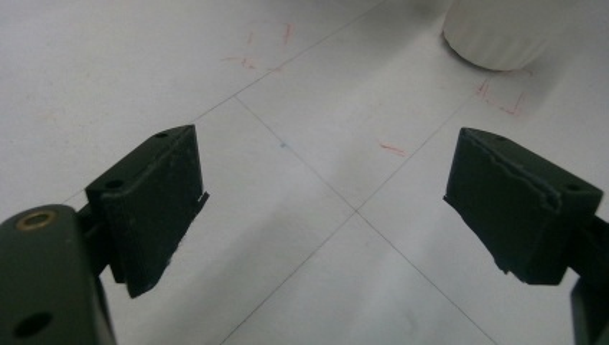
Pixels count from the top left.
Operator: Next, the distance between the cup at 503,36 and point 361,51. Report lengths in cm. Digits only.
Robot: 8.0
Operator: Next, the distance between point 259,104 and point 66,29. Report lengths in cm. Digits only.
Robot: 13.0
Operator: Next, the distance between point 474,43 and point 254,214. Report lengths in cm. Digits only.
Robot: 16.3
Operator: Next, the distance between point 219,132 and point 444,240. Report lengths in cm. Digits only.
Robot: 12.3
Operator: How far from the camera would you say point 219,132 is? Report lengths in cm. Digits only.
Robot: 16.4
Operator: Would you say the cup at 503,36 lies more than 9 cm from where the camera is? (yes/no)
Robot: yes
